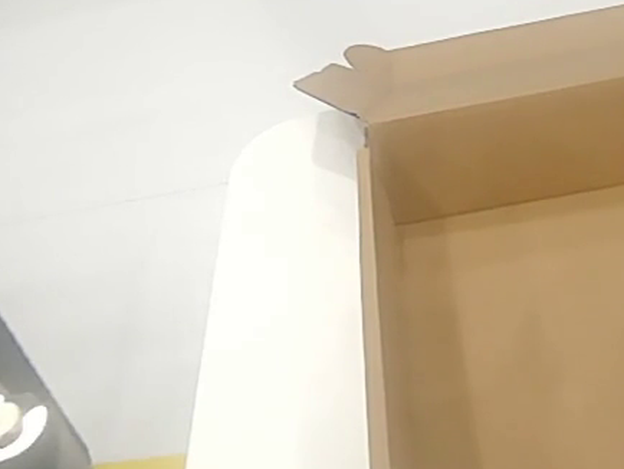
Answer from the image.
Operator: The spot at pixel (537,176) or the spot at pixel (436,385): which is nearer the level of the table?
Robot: spot at pixel (436,385)
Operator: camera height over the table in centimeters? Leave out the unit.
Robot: 31.7
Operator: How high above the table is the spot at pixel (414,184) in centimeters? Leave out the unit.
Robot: 3.0
